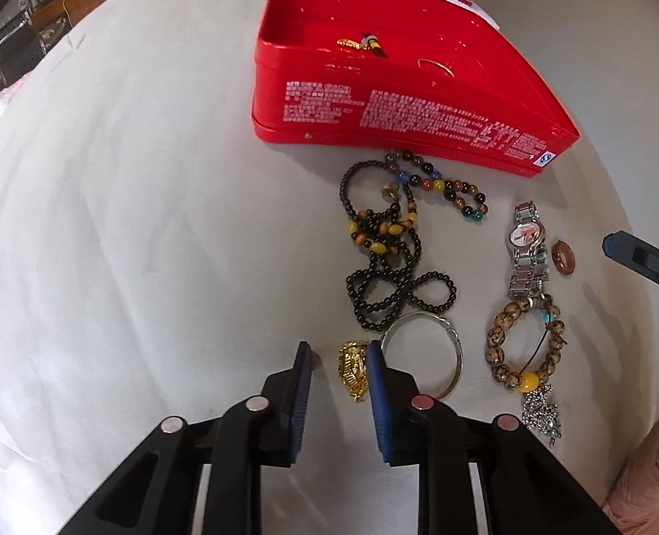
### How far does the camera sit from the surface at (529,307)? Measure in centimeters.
15.0 cm

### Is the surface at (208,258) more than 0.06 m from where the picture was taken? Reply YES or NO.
YES

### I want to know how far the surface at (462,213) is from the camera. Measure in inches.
6.8 in

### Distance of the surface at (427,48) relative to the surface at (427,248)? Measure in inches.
11.0 in

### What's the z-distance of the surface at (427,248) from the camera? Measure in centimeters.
15.9 cm

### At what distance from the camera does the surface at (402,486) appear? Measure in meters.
0.110 m

